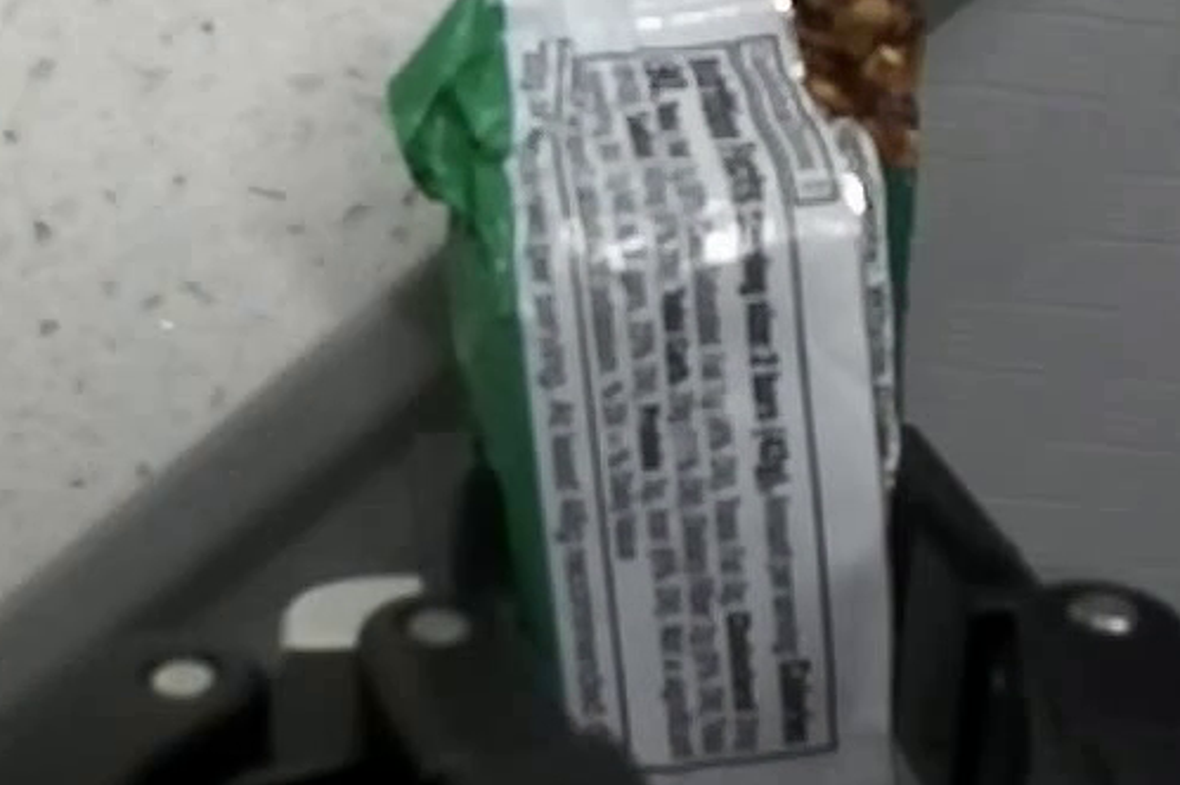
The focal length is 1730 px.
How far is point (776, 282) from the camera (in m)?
0.142
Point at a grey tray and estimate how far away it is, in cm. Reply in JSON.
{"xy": [1067, 306], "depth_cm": 21.2}
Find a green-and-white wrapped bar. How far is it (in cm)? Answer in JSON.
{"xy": [672, 209], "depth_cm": 14.4}
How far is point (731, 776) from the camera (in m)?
0.156
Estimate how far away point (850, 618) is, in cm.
15.1
